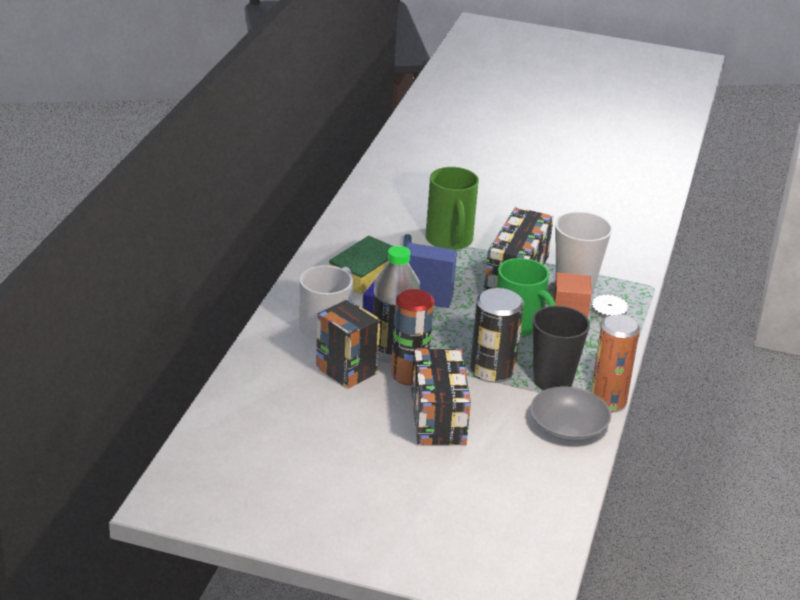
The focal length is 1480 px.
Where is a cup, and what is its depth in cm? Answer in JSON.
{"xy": [581, 243], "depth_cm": 225.3}
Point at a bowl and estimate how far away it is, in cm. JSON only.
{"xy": [570, 412], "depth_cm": 206.1}
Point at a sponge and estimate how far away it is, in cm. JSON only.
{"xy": [363, 261], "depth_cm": 229.7}
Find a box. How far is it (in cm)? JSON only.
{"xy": [519, 241], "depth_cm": 229.0}
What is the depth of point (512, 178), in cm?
262.4
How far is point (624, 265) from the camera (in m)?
2.401
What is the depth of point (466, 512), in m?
1.882
